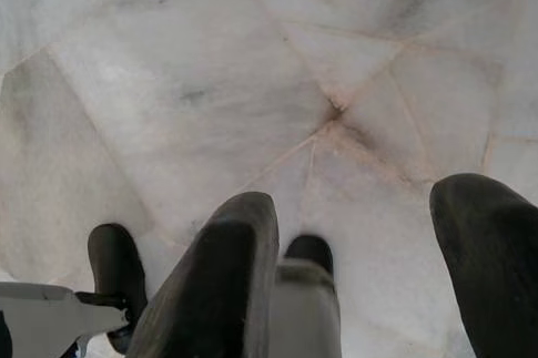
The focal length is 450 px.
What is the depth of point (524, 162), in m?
0.635
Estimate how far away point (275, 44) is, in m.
0.672
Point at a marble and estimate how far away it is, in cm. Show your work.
Pixel: (214, 98)
Edges: (108, 144), (276, 24)
Span in the image = sqrt((276 - 108)^2 + (144 - 24)^2) = 206 px
Actual span: about 32.0 cm
Depth = focal length * actual span / span in the image = 450 * 32.0 / 206 = 69.9 cm
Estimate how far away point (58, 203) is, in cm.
70.3
